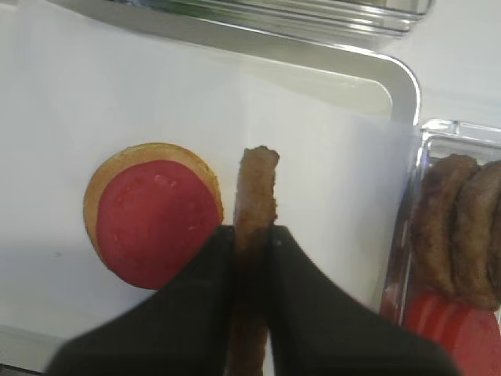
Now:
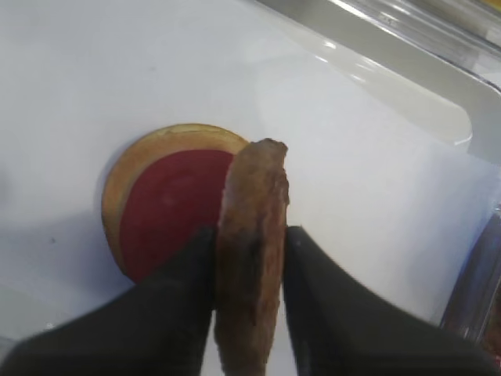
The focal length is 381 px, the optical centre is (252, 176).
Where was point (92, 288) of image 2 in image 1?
[93, 286]
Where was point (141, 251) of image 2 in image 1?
[115, 248]
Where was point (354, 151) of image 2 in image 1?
[285, 139]
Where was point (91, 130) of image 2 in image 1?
[72, 165]
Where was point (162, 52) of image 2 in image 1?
[113, 96]
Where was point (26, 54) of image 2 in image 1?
[18, 120]
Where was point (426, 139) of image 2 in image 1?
[348, 116]
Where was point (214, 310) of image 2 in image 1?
on the gripper
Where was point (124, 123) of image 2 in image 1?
[94, 155]
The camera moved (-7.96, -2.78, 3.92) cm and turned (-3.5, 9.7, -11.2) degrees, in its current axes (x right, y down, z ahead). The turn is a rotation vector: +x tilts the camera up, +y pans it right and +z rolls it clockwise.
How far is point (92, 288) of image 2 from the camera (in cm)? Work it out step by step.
In image 1: (93, 286)
Lens distortion: small
Without the rotation = (93, 286) rotated by (3.5, -9.7, 11.2) degrees = (-4, 229)
Shift in x = -4 - 92 = -96 px
Pixels from centre = -4 - 252 = -256 px
Depth = (focal length * move right - pixels from centre * move ahead) / shift = (381 * (-7.96) - (-256) * 3.92) / (-96) = (-3032.76 - (-1003.52)) / (-96) = -2029.24 / (-96) = 21.1 cm
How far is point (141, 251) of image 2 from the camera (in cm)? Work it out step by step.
In image 1: (115, 248)
Lens distortion: small
Without the rotation = (115, 248) rotated by (3.5, -9.7, 11.2) degrees = (28, 193)
Shift in x = 28 - 141 = -113 px
Pixels from centre = 28 - 252 = -224 px
Depth = (focal length * move right - pixels from centre * move ahead) / shift = (381 * (-7.96) - (-224) * 3.92) / (-113) = (-3032.76 - (-878.08)) / (-113) = -2154.68 / (-113) = 19.1 cm
